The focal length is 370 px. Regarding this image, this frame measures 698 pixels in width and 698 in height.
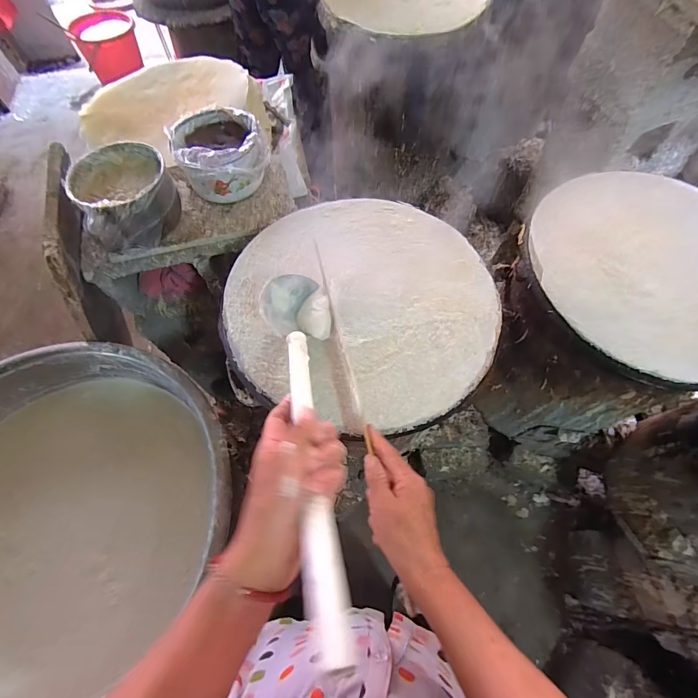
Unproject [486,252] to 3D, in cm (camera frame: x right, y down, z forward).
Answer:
(52.9, -37.3, 141.7)

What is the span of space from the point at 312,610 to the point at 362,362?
0.939ft

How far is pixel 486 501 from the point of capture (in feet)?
3.657

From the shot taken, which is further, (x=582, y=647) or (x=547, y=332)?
(x=582, y=647)

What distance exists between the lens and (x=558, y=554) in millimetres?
1115

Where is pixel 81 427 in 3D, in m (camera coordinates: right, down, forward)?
(-0.500, 0.146, 0.687)

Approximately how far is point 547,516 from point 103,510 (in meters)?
1.199

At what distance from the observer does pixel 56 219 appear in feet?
1.771

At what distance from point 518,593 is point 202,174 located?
1279 mm

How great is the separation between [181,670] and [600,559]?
3.585ft

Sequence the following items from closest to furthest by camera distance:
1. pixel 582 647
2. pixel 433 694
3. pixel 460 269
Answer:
1. pixel 433 694
2. pixel 460 269
3. pixel 582 647

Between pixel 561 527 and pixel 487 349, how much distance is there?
3.298 feet

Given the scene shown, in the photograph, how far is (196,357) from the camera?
1080mm

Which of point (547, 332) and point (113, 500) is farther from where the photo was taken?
point (113, 500)

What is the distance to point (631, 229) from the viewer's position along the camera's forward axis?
1.848ft

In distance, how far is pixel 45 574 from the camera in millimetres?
568

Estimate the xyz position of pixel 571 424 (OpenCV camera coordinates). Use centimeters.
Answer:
(44.0, 15.0, 72.9)

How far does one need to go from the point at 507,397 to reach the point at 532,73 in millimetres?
969

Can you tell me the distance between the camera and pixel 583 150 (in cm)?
86.9

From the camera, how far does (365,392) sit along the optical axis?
457mm

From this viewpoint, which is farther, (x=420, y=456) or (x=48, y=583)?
(x=420, y=456)

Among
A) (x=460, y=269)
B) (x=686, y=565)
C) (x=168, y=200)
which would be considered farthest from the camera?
(x=686, y=565)

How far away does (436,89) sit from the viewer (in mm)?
904
